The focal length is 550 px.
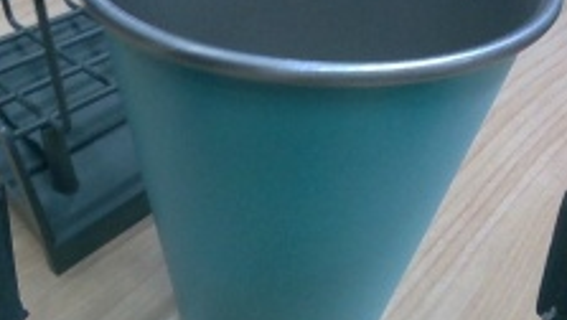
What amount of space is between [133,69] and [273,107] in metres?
0.026

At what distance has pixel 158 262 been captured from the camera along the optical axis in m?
0.186

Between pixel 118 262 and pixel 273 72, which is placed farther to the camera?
pixel 118 262

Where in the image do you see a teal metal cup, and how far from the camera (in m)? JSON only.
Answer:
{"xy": [316, 140], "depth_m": 0.085}

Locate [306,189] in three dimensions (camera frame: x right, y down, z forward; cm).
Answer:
(0.4, 0.5, 9.2)

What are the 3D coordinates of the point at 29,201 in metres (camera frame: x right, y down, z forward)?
(-0.076, 0.013, 0.158)

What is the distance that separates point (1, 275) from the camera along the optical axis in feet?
0.250

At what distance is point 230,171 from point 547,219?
16.6cm

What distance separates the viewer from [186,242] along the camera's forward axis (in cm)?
11.6

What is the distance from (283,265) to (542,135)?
0.191m

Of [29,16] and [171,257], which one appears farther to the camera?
[29,16]

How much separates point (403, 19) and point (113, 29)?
80mm

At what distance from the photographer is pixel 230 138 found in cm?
8.7

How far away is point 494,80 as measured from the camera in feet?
0.301

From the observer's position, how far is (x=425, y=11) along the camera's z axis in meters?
0.134

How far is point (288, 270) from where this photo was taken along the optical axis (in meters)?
0.110

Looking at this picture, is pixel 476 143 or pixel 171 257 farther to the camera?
pixel 476 143

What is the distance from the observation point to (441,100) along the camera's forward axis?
0.278 feet
